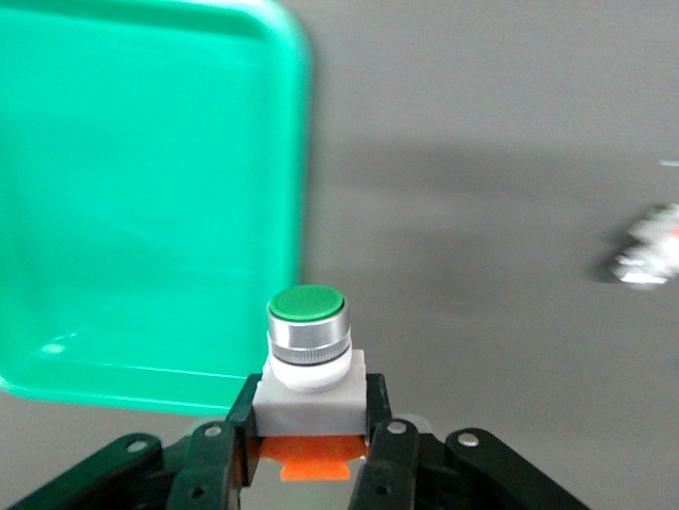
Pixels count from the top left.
Operator: Tell me which of the spot at pixel column 94, row 145 and the spot at pixel column 544, row 341 is more distant from the lens.
Robot: the spot at pixel column 544, row 341
Operator: What's the z-distance of the green tray at column 138, row 191 from the camera in centimeters?
Robot: 30.8 centimetres
Operator: Camera distance of the spot at pixel column 651, row 447 in centimeters?
Robot: 41.4 centimetres
Operator: Of the spot at pixel column 177, row 363 and the spot at pixel column 648, row 253, is the latter farther from the camera? Write 1 for yes and 0 for no.
Robot: 0
Operator: Of the spot at pixel column 584, row 347 and the spot at pixel column 598, row 213, is the latter farther from the camera? Write 1 for yes and 0 for no.
Robot: 0
